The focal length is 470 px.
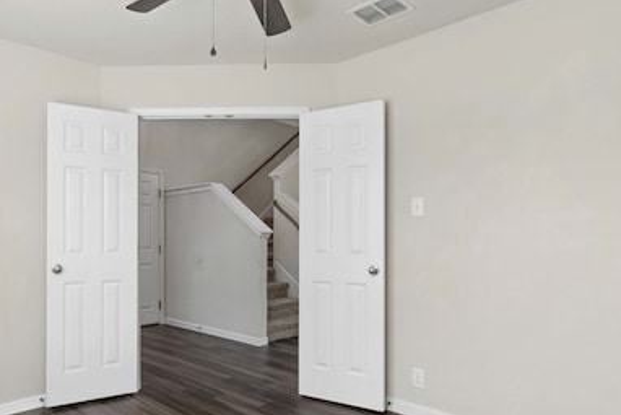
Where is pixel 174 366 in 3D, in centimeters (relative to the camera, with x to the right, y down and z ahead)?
(-122, 143, 398)

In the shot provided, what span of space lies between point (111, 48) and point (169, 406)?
8.30 ft

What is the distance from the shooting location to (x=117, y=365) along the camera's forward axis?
126 inches

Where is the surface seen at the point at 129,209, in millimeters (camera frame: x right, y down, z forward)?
(-1372, 14, 3378)

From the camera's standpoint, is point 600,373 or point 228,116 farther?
point 228,116

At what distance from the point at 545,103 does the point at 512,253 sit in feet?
2.73

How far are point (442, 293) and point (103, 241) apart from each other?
2366mm

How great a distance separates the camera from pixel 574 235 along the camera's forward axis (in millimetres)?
2653

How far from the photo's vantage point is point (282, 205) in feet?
20.8

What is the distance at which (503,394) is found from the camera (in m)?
2.81

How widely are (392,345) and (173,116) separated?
2.36m

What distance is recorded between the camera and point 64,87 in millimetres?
3286

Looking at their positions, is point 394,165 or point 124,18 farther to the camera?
point 394,165

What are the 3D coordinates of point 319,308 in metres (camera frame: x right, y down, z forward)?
(0.05, 0.75, 3.45)

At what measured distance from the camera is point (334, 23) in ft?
9.97

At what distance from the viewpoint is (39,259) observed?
3043 mm

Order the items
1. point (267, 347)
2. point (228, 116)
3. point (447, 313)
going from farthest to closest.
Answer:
1. point (267, 347)
2. point (228, 116)
3. point (447, 313)

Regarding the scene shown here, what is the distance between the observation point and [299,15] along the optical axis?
9.52 feet

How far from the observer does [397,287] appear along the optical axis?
3289 millimetres

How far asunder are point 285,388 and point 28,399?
1861 millimetres

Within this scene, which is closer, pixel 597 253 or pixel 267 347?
pixel 597 253

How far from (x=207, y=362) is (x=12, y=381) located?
170 centimetres

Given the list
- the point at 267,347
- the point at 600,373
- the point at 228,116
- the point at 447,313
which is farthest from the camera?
the point at 267,347
